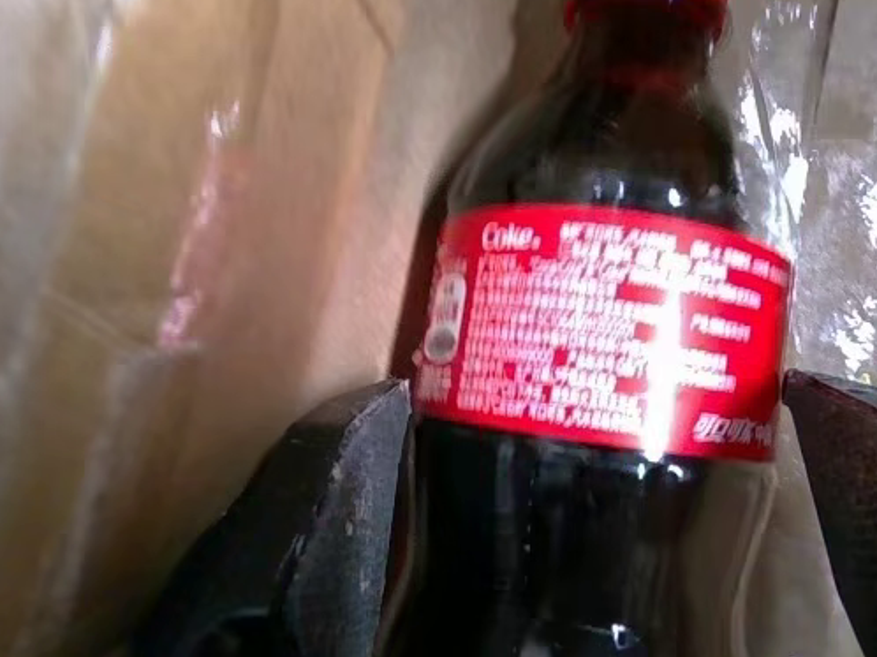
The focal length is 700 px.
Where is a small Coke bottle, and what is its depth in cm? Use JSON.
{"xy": [587, 390], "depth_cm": 8.9}
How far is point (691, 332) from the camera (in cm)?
9.1
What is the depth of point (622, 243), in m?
0.090
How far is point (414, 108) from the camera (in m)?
0.122
